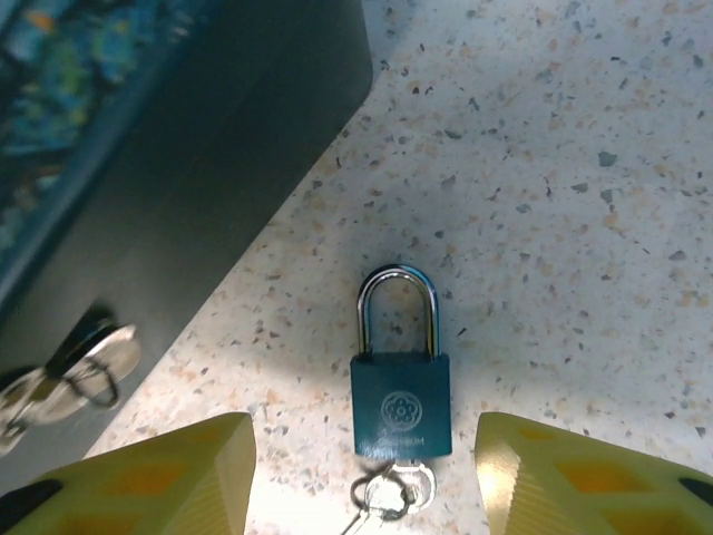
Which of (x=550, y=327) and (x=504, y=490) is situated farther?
(x=550, y=327)

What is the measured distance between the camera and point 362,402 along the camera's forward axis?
0.351 ft

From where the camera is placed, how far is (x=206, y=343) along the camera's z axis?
119 millimetres

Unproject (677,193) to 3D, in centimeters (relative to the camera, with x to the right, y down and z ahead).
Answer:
(7.8, -1.9, 10.5)

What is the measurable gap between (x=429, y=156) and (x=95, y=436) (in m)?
0.114

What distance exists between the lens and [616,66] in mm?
103

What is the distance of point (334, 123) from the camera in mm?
101

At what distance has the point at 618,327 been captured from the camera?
4.29 inches

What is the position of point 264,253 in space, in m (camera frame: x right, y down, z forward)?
(-0.025, -0.005, 0.115)

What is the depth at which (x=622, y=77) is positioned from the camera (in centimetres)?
10.3

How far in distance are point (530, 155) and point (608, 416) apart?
0.228ft

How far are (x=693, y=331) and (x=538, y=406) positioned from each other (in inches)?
1.66

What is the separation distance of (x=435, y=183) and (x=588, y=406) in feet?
0.228

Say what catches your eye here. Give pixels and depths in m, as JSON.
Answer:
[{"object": "box", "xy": [201, 145], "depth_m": 0.058}, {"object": "key", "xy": [410, 486], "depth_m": 0.118}, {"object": "speckled tabletop", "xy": [579, 167], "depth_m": 0.106}, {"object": "padlock", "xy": [401, 392], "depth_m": 0.105}]

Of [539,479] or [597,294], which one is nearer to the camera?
[539,479]

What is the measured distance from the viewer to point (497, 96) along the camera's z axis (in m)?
0.106

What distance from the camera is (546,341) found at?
11.1 centimetres
